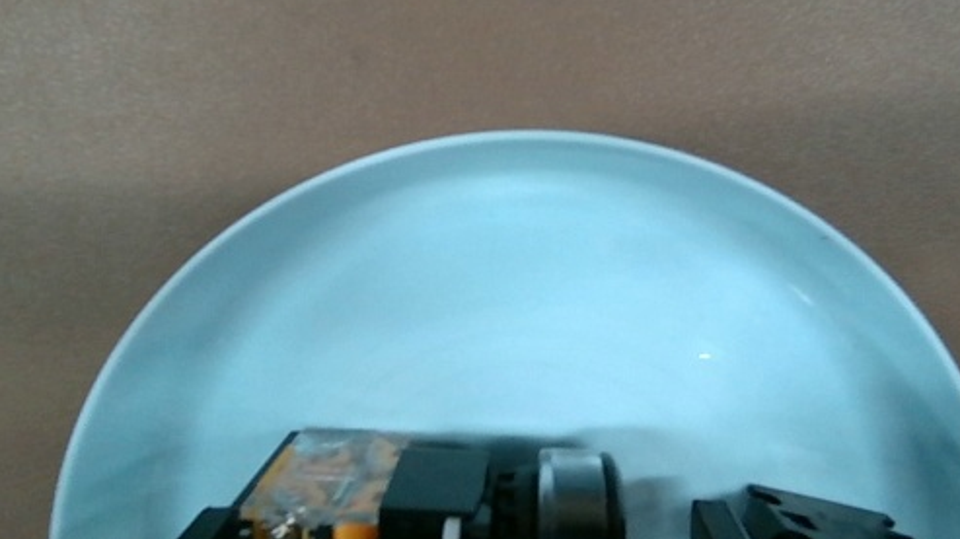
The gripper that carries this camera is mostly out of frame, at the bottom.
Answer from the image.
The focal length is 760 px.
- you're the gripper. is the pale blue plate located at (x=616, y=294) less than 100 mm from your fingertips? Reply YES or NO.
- YES
